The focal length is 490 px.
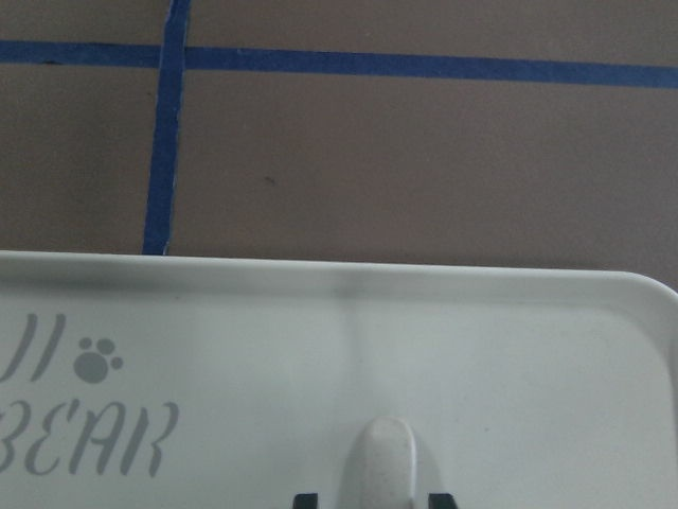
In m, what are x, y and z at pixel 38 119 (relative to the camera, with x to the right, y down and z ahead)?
(-0.117, -0.054, 0.190)

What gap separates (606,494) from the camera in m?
0.168

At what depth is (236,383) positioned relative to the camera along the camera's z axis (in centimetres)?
17.1

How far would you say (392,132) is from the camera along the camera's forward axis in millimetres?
195

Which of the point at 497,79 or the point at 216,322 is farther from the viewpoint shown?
the point at 497,79

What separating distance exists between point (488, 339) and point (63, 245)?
15.9cm

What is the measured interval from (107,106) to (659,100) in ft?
0.732

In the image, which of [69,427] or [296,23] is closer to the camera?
[69,427]

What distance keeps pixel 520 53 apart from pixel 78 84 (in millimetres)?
179

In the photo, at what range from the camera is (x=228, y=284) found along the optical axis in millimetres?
176

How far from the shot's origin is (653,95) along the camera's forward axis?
20.3cm

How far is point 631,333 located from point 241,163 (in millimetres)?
159

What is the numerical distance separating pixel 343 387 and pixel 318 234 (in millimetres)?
56

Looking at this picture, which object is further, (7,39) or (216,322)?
(7,39)

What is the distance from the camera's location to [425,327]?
0.178 meters

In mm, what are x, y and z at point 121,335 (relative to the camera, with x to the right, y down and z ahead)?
(-76, 27, 172)

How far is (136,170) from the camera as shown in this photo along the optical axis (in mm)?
188

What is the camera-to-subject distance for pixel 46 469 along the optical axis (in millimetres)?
162

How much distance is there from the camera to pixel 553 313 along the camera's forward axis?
181mm

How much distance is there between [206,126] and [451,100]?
98 millimetres

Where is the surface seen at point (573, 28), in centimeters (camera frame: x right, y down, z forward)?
(9.9, -9.7, 20.8)
